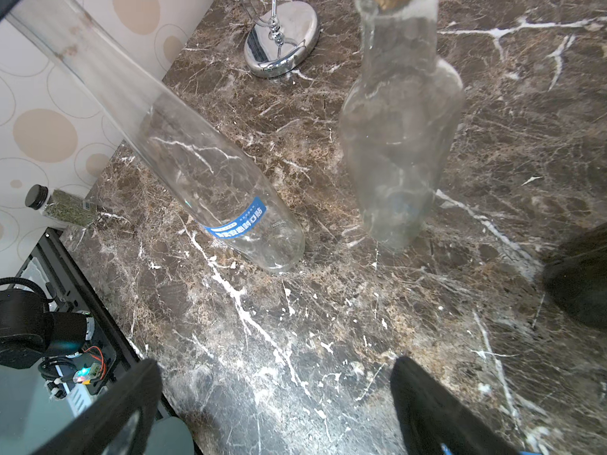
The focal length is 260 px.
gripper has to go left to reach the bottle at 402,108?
No.

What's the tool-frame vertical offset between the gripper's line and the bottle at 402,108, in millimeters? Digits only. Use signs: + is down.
-81

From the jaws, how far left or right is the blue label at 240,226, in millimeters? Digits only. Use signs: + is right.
-30

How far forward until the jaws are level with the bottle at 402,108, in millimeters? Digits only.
67

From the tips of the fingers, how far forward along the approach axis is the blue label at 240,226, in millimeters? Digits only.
121

